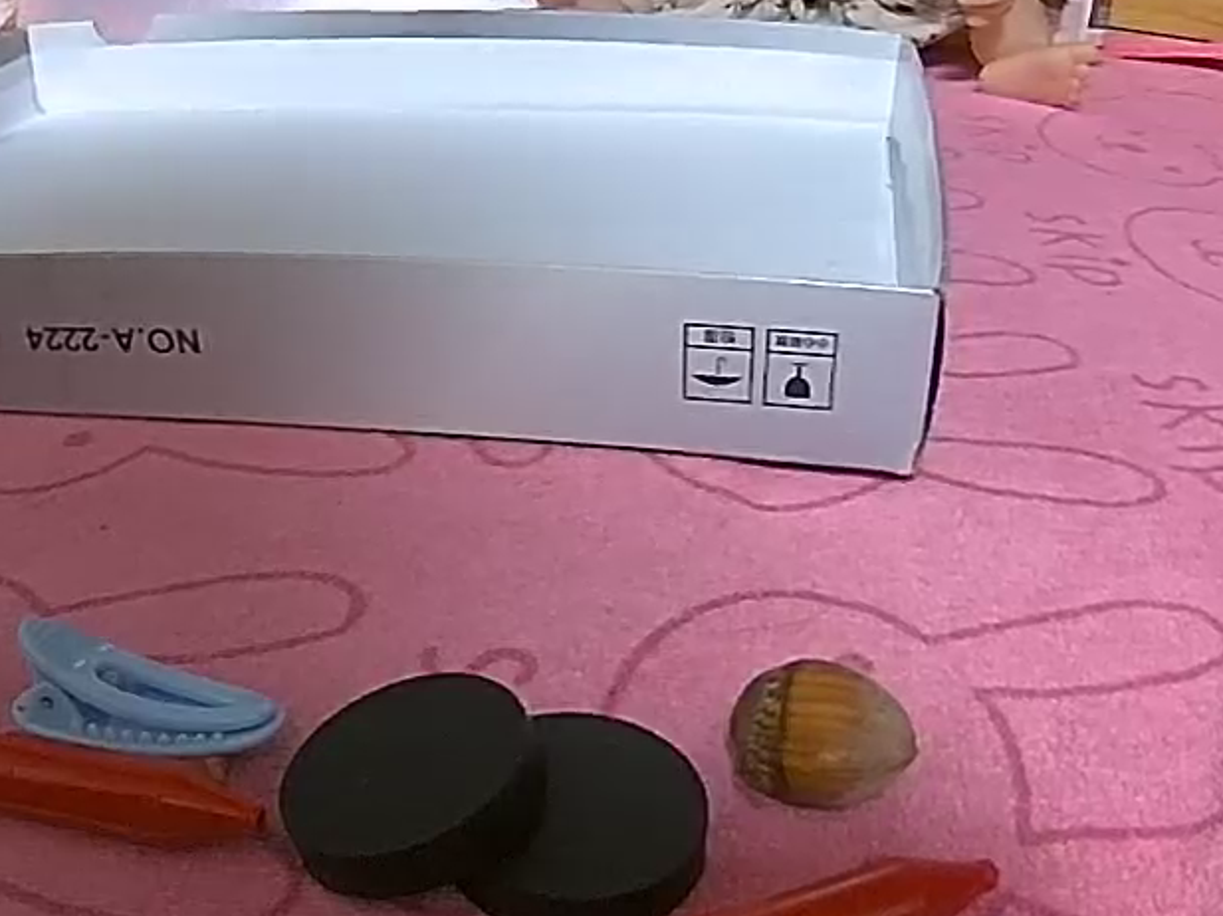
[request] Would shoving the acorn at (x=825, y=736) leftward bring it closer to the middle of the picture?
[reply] Yes
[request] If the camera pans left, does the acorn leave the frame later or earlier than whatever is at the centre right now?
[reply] Earlier
